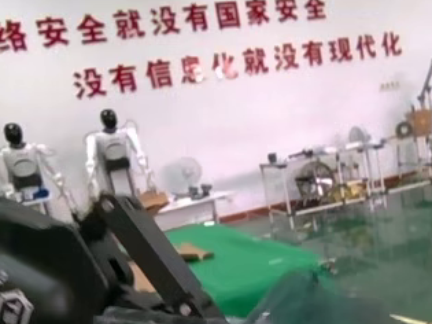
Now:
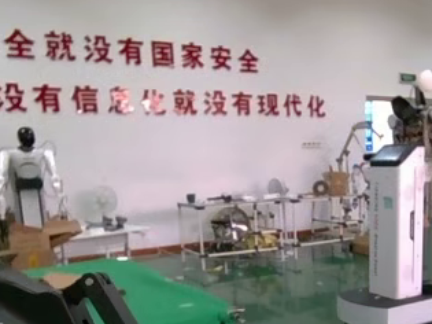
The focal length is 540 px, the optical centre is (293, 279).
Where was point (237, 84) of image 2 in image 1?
[306, 33]
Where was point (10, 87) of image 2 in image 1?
[88, 72]
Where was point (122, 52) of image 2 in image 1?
[188, 20]
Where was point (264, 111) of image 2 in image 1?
[336, 58]
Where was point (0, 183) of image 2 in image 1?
[91, 167]
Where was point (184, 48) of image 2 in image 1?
[248, 5]
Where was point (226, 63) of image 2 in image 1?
[293, 13]
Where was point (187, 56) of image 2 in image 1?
[252, 13]
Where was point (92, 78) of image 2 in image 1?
[163, 51]
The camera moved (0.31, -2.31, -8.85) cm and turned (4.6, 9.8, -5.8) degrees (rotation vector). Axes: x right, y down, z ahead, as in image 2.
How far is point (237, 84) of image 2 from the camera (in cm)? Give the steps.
In image 1: (306, 33)
Lens distortion: small
Without the rotation = (306, 33) rotated by (-4.6, -9.8, 5.8) degrees = (236, 80)
Parallax in y = 80 - 84 = -4 px, too small to triangulate
Depth by eye ~ 591.5 cm
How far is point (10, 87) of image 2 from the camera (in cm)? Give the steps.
In image 1: (88, 72)
Lens distortion: small
Without the rotation = (88, 72) rotated by (-4.6, -9.8, 5.8) degrees = (4, 81)
Parallax in x = 4 - 10 = -6 px, too small to triangulate
Depth by eye ~ 500.5 cm
